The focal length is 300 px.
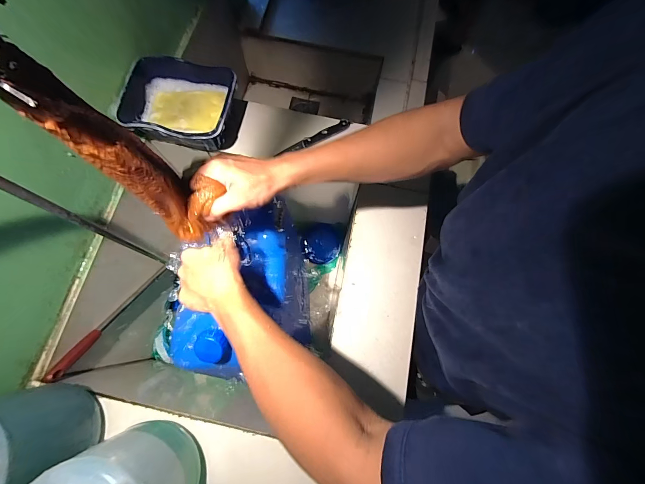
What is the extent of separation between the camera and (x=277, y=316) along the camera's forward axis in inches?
17.58

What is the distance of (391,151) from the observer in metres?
0.379

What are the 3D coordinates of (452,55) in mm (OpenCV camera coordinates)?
(776, -1110, 1775)

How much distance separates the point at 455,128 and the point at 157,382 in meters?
0.869

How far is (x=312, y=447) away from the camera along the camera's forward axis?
236 mm

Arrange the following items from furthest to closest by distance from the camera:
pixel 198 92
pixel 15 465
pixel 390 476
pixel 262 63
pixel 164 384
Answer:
pixel 262 63 → pixel 164 384 → pixel 198 92 → pixel 15 465 → pixel 390 476

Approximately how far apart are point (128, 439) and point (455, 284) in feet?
1.484

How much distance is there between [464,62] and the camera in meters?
1.791

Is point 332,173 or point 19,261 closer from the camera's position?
point 332,173

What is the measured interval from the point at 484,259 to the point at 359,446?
7.97 inches

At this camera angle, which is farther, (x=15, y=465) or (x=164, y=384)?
(x=164, y=384)

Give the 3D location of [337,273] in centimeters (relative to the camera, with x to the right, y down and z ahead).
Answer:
(4.7, 9.8, 93.0)

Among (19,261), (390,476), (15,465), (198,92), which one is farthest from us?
(198,92)

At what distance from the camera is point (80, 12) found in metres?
0.504

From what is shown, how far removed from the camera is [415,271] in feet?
1.865

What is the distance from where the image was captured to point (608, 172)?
0.614ft

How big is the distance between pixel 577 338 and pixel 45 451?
0.577 metres

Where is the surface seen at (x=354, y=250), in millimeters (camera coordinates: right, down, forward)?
(63, 17, 577)

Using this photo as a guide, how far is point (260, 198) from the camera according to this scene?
368 millimetres

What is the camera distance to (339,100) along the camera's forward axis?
1072 millimetres

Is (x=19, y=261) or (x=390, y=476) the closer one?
(x=390, y=476)

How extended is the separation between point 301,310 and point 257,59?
913mm

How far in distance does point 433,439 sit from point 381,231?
0.423 m
